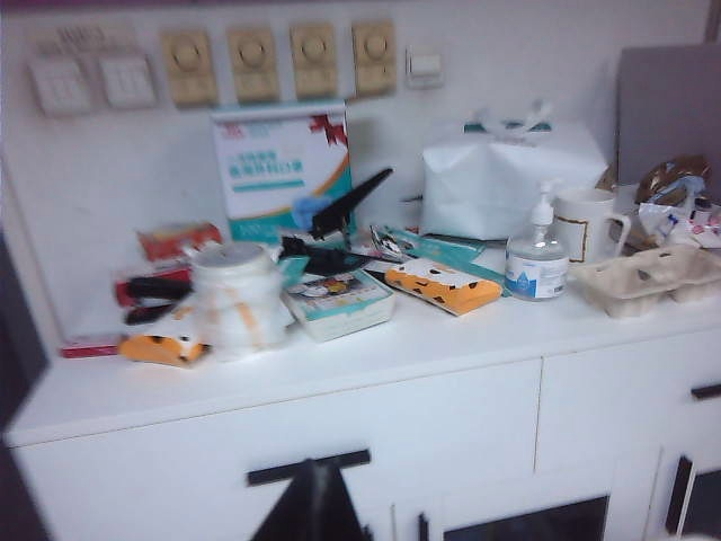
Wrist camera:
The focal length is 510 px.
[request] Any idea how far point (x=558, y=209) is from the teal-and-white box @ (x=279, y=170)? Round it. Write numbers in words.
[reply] Twenty inches.
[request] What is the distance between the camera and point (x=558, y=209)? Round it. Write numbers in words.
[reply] Thirty inches.
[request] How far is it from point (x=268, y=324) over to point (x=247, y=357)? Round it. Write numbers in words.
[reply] Two inches.
